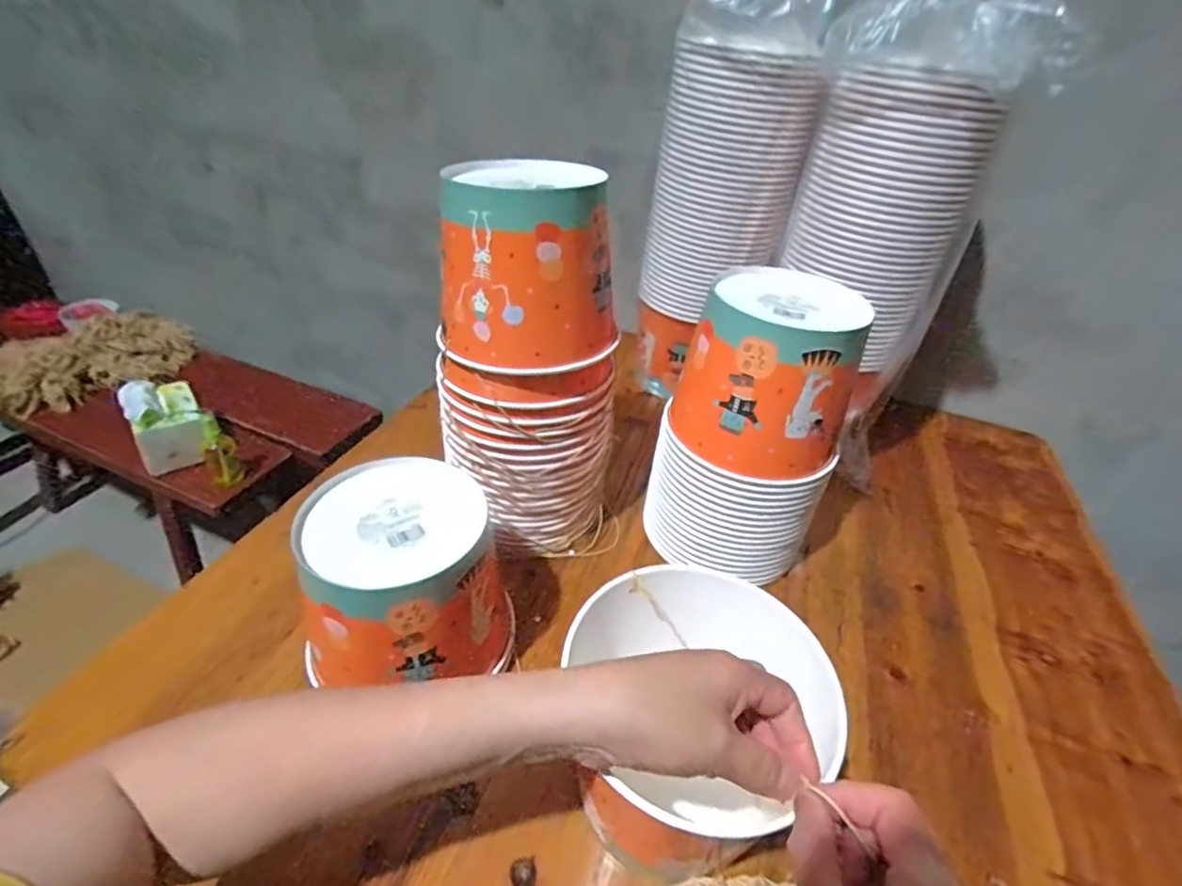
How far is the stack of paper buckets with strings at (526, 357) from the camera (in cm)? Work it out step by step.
Edge pixels: (526, 158), (526, 554)
True size ≈ 35.6 cm
Size in pixels = 554 - 158 = 396 px
Focal length ≈ 570 px
Depth = focal length × true size / size in pixels = 570 × 35.6 / 396 = 51.2 cm
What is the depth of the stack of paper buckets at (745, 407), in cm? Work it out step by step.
Edge pixels: (797, 270), (718, 572)
True size ≈ 29.9 cm
Size in pixels = √((797 - 718)² + (572 - 270)²) = 312 px
Depth = focal length × true size / size in pixels = 570 × 29.9 / 312 = 54.6 cm
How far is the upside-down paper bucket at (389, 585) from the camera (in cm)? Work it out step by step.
Edge pixels: (402, 457), (402, 682)
True size ≈ 17.3 cm
Size in pixels = 682 - 457 = 225 px
Depth = focal length × true size / size in pixels = 570 × 17.3 / 225 = 43.8 cm
